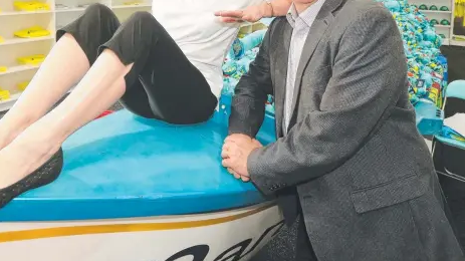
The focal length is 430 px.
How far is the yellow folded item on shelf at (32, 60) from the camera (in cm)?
442.4
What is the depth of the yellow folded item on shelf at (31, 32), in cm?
434.8
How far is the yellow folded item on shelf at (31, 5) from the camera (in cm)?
421.5
